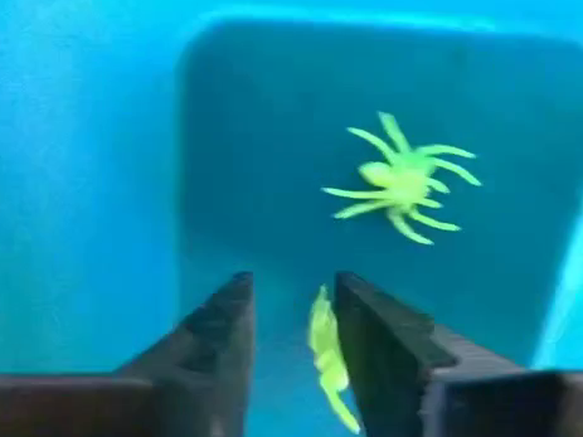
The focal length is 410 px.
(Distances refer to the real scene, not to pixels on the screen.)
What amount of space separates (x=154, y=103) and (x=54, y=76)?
3.0 centimetres

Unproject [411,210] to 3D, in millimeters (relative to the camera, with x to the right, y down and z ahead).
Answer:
(31, -2, 111)

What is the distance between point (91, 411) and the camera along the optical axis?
3.4 cm

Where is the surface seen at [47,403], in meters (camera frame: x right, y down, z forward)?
(-0.021, 0.016, 0.033)

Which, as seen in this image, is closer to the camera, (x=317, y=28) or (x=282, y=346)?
(x=317, y=28)

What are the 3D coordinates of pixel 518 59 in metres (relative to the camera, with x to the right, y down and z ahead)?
(0.053, -0.038, 0.100)

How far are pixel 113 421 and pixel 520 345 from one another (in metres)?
0.12

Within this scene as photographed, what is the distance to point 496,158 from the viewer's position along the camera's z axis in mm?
106

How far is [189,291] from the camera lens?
0.12 metres

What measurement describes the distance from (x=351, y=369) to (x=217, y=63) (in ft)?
0.27

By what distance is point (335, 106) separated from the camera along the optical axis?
10.5 centimetres

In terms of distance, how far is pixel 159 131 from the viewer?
0.11 m

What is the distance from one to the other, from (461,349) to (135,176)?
9.2 cm

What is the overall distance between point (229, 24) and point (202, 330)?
7.5 centimetres

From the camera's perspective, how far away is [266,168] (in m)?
0.11

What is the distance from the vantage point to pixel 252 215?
0.375ft

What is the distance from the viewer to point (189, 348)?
63mm

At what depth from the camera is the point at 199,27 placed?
10.3 cm

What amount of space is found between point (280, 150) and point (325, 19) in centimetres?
3.4
